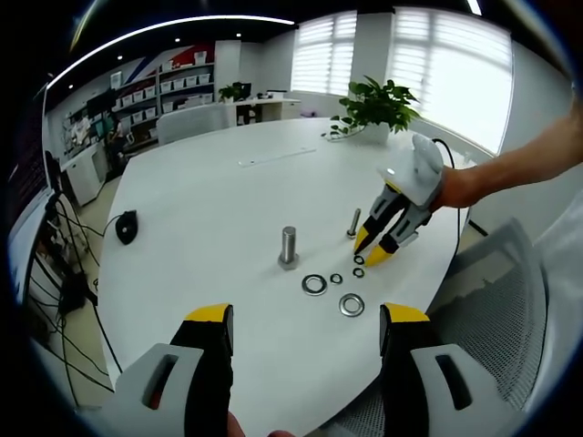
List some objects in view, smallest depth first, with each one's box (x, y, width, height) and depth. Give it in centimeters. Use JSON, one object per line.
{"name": "metal washer", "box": [339, 293, 26, 24], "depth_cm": 25.2}
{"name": "large metal bolt", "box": [278, 226, 21, 44], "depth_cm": 27.8}
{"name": "small metal bolt", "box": [346, 208, 15, 31], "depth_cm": 34.2}
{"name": "green potted plant", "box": [322, 76, 97, 68], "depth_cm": 76.1}
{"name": "white storage bin", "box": [160, 81, 12, 12], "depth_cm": 237.0}

